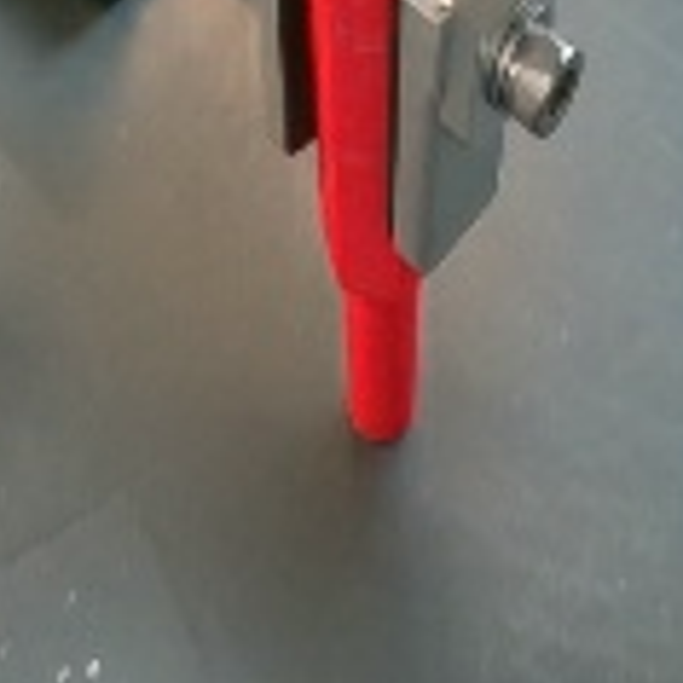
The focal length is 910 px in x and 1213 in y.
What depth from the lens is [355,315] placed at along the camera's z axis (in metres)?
0.18

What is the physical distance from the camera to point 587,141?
23.5 centimetres

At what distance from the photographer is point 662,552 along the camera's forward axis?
19.0 centimetres

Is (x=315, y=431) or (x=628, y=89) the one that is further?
(x=628, y=89)

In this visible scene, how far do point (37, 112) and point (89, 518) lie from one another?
91 millimetres

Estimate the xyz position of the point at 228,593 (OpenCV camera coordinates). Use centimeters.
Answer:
(-2.3, 3.9, 18.5)

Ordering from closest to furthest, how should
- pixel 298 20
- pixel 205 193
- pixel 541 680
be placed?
pixel 298 20 < pixel 541 680 < pixel 205 193

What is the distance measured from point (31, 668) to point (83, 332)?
60 millimetres

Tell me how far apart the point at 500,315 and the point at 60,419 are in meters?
0.10

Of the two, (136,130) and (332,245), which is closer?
(332,245)

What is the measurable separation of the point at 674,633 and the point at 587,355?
0.166 feet

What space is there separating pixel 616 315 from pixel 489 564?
5.8cm

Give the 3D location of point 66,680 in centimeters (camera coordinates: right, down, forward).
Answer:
(-5.5, 5.1, 17.8)

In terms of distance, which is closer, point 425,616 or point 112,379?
point 425,616

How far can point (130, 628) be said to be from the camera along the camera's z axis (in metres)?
0.18

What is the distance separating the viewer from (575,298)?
215 millimetres

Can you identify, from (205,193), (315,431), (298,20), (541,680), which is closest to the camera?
(298,20)

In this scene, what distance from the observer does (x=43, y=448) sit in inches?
7.81

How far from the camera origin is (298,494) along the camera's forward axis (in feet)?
0.64

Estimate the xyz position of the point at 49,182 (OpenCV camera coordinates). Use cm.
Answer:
(-7.5, -3.0, 22.9)

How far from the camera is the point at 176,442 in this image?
0.654 ft

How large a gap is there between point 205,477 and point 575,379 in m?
0.09

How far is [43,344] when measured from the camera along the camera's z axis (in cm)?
20.9
